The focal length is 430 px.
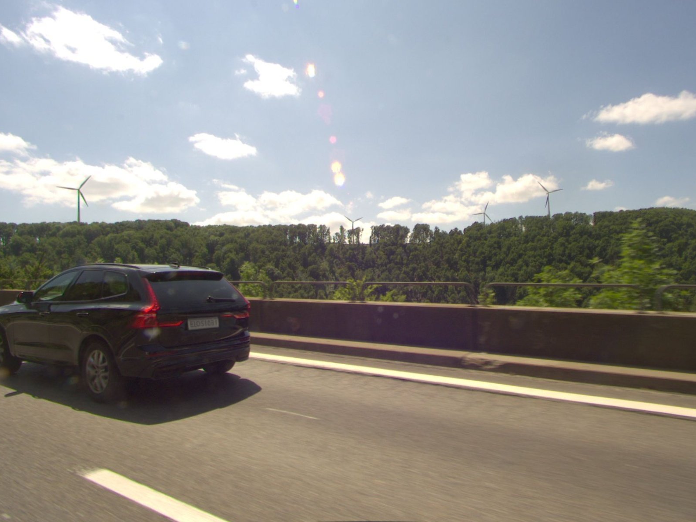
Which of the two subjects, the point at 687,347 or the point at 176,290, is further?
the point at 687,347

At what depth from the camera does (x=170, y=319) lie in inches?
186

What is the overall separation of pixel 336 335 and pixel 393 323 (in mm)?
1300

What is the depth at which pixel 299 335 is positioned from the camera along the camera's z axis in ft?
30.2

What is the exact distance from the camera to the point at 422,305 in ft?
26.6

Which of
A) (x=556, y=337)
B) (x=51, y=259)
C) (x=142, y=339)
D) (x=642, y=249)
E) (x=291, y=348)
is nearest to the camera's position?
(x=142, y=339)

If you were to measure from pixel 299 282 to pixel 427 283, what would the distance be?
308cm

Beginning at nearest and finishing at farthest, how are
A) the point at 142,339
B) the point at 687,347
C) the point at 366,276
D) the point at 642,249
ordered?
1. the point at 142,339
2. the point at 687,347
3. the point at 642,249
4. the point at 366,276

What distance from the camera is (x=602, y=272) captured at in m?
15.7

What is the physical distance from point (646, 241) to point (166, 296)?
10974mm

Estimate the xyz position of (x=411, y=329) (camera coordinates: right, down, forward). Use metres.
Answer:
(1.17, 1.21, 7.74)

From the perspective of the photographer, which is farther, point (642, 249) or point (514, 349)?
point (642, 249)

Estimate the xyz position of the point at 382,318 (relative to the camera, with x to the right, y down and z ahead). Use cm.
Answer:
(66, 106, 809)

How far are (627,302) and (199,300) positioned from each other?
10.4 m

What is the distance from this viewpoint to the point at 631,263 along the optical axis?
1034 cm

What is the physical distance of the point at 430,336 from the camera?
24.7ft

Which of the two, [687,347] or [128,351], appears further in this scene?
[687,347]

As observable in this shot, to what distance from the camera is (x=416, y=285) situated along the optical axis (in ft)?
26.1

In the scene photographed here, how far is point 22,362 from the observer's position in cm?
633

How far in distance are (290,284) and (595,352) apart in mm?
6151

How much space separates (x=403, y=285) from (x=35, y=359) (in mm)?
5786

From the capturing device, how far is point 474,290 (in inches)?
290

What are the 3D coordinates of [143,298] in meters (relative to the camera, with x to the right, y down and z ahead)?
(-2.36, 0.42, 5.04)
